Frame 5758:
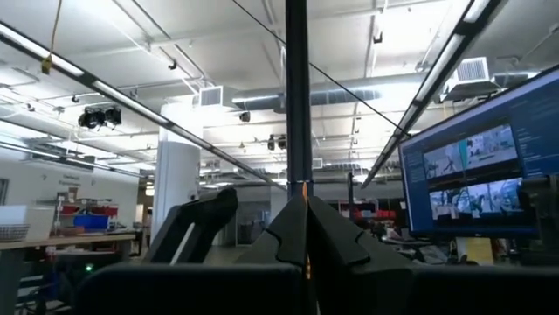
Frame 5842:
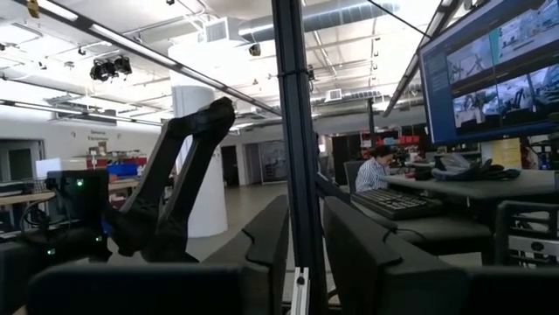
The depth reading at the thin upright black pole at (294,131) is 0.39m.
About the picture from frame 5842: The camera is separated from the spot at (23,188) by 2.62m.
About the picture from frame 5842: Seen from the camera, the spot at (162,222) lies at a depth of 0.46m.
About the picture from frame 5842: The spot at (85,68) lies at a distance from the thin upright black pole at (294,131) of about 5.37m.
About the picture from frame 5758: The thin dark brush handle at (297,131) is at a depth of 0.46m.
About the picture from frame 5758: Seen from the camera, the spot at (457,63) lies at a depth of 2.26m.
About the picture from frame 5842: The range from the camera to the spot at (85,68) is 4.52m.
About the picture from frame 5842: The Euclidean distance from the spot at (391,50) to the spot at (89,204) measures 5.45m.
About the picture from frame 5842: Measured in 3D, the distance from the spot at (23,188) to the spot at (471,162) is 3.46m.
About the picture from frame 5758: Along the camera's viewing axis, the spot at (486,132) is 0.87m out.
